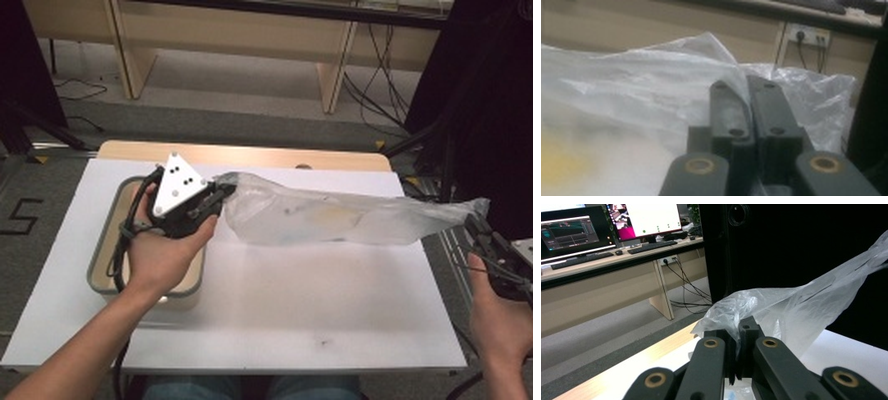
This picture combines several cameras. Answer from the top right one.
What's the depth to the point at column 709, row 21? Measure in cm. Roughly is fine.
The depth is 169 centimetres.
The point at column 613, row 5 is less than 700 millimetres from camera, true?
No.
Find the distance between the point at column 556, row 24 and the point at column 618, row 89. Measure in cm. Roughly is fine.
Approximately 180 centimetres.
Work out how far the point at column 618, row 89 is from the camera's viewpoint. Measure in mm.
167 millimetres, roughly.
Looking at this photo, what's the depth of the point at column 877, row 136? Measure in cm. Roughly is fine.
Approximately 137 centimetres.
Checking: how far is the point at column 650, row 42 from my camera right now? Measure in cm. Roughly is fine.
I'd estimate 176 centimetres.
